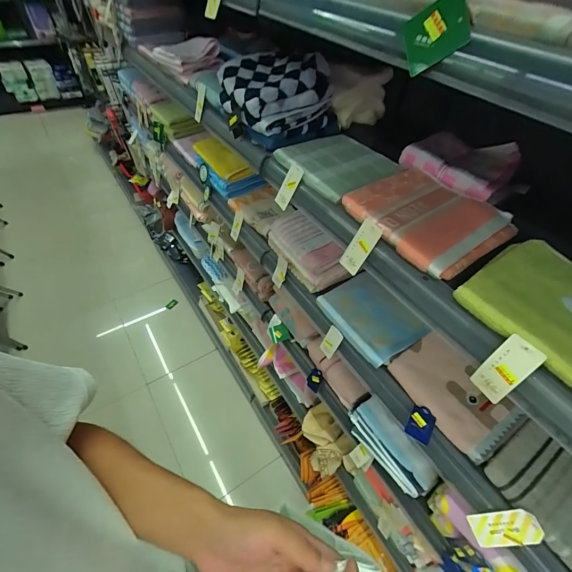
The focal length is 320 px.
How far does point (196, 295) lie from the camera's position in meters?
1.889

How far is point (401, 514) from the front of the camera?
0.787 metres

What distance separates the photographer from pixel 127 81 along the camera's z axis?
126.0 centimetres

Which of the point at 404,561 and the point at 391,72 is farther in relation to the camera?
the point at 404,561

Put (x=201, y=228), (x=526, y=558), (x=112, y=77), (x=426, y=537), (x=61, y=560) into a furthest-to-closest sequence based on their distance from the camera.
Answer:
1. (x=112, y=77)
2. (x=201, y=228)
3. (x=426, y=537)
4. (x=526, y=558)
5. (x=61, y=560)

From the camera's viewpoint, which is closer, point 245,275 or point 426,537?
point 426,537

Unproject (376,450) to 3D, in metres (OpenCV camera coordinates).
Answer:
(0.198, 0.362, 0.703)

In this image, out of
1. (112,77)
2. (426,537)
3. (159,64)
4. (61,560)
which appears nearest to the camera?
(61,560)

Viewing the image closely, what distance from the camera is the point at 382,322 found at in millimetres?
655

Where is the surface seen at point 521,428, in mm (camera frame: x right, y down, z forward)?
(374, 225, 506)

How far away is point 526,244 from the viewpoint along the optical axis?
0.418 m

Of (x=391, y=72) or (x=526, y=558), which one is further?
(x=391, y=72)

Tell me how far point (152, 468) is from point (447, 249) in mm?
431

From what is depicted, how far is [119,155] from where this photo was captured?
226.9 centimetres

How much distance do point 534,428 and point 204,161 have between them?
930 mm

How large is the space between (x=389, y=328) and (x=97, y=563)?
55.1 cm

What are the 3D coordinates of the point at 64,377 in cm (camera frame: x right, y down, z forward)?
(-23.9, 9.8, 34.4)

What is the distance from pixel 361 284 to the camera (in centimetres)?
69.6

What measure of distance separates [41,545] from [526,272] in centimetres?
52.1

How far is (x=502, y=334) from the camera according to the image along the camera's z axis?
34.1cm

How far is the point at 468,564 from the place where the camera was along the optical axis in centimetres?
53.3

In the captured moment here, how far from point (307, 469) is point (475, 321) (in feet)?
3.178

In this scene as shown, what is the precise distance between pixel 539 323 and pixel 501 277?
0.065 meters
